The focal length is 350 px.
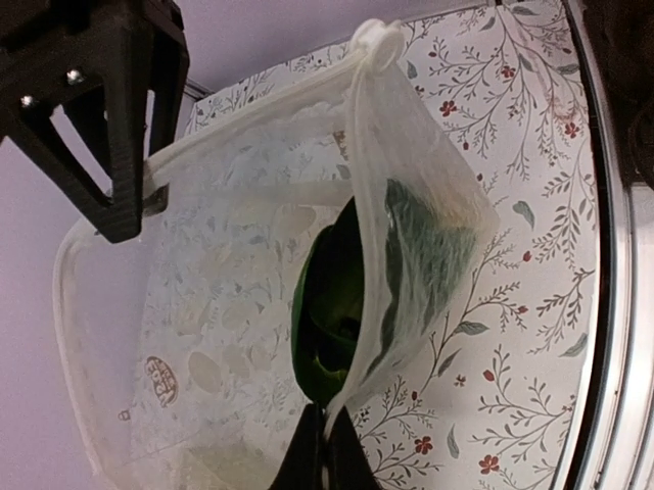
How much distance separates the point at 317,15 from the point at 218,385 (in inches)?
22.62

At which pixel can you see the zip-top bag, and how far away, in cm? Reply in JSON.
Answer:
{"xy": [204, 306], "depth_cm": 49.5}

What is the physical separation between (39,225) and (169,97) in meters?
0.550

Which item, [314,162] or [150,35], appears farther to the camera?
[314,162]

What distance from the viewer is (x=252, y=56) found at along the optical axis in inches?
23.16

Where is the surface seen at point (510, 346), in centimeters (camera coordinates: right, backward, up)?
(15.1, -24.7, -8.6)

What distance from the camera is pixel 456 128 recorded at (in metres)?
0.318

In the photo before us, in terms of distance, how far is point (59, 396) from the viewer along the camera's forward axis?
48.5cm

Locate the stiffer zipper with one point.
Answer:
(276,102)

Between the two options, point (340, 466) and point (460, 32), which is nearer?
point (340, 466)

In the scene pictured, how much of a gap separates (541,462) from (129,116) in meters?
0.340

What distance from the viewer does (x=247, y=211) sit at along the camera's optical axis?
1.568 ft

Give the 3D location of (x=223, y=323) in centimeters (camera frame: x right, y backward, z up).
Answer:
(-14.0, -46.2, -11.5)

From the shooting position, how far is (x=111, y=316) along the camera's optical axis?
58.3 cm

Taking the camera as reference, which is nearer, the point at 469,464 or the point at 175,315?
the point at 469,464

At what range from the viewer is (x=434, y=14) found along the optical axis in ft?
1.232

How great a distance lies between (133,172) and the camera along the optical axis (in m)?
0.106

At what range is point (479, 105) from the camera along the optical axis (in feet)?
1.008

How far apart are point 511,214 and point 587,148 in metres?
0.095
